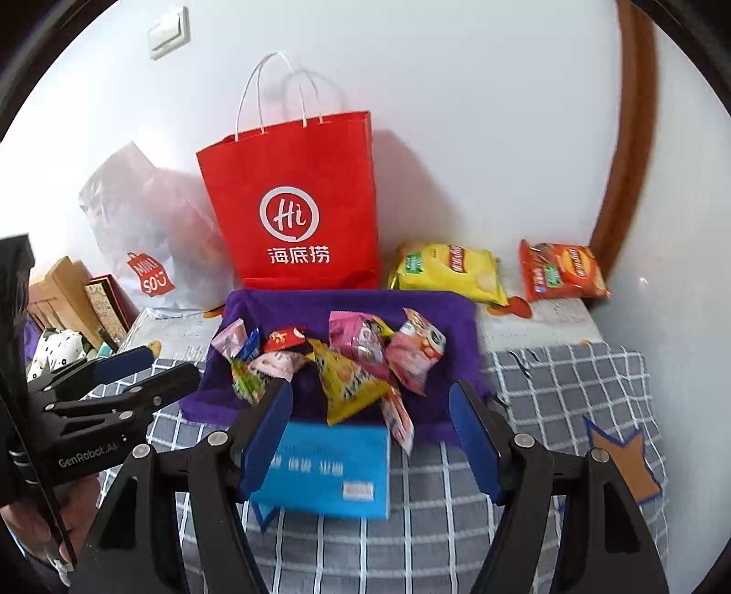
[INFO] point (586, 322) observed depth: 39.0 centimeters
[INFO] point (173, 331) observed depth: 42.5 centimeters
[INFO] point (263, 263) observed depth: 41.4 centimeters
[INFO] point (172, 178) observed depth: 39.4 centimeters
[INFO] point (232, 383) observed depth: 33.8 centimeters
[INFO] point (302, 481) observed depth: 20.6 centimeters
